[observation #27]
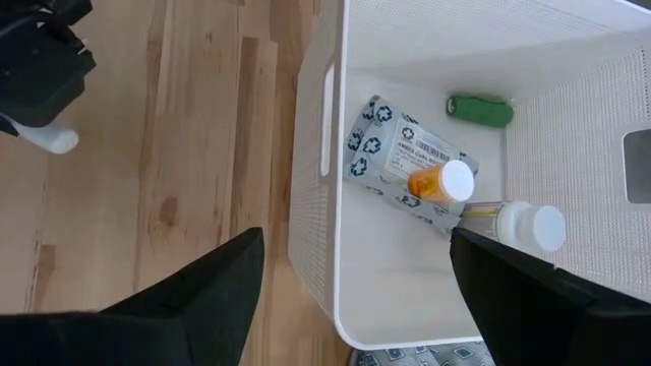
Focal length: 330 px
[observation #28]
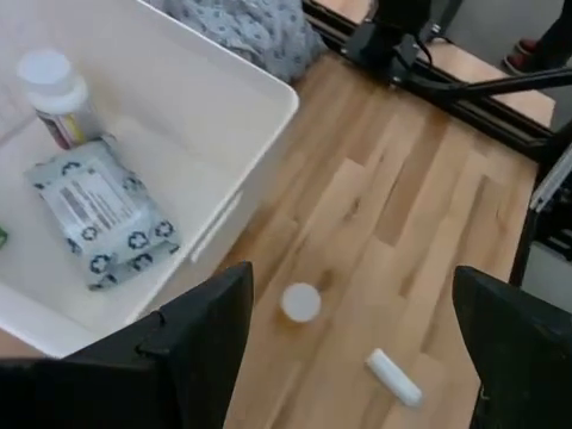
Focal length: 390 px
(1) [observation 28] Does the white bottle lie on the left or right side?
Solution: left
